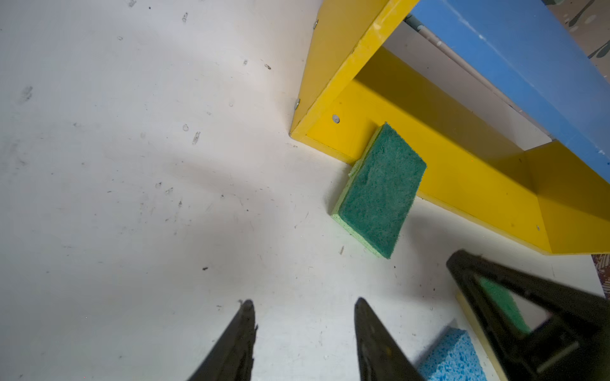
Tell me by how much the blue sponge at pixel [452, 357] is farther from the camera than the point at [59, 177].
7.3 cm
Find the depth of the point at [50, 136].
13.5 cm
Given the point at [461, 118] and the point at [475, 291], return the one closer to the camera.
The point at [475, 291]
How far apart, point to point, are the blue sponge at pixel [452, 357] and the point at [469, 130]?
31.4 cm
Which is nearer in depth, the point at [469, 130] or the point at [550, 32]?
The point at [550, 32]
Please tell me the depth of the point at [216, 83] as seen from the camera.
19.6 cm
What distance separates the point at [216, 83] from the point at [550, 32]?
31.3 cm
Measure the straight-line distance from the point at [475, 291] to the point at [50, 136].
31.0 cm
